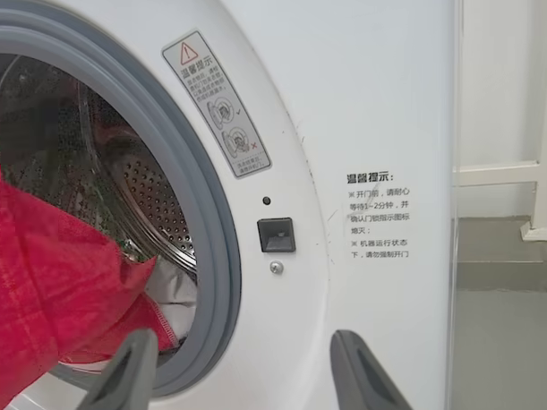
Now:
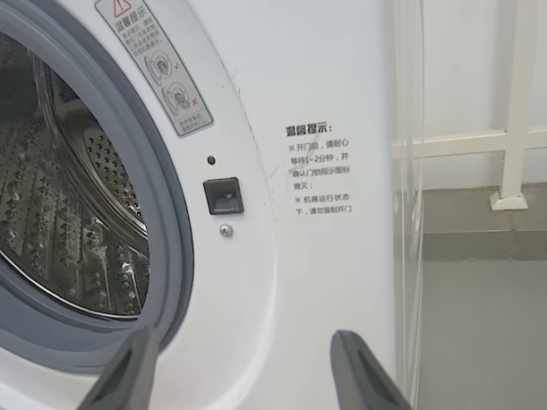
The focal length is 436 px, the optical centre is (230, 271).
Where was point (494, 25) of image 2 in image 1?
[527, 58]
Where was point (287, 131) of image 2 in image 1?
[349, 178]
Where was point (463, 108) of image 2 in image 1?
[494, 139]
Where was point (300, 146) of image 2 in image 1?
[360, 193]
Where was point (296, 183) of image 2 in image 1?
[354, 227]
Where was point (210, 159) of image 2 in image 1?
[265, 200]
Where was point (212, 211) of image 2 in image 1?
[264, 249]
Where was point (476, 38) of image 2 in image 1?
[509, 71]
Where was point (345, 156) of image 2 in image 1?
[405, 204]
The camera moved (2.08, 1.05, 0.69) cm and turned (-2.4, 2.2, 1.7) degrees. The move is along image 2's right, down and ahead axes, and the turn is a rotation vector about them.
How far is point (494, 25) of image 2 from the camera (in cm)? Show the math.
In image 1: (527, 58)
Lens distortion: too large to triangulate
Estimated depth ≈ 78.8 cm
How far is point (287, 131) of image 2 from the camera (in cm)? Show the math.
In image 1: (349, 178)
Lens distortion: small
With the camera's turn undone = (349, 178) rotated by (2.4, -2.2, -1.7) degrees = (329, 156)
Parallax in x = 329 − 287 = 42 px
Pixels from centre = 329 − 230 = 99 px
Depth = (focal length × move right − pixels from centre × move ahead) / parallax = (436 × 2.08 − 99 × 0.69) / 42 = (906.88 − 68.31) / 42 = 838.57 / 42 = 20.0 cm
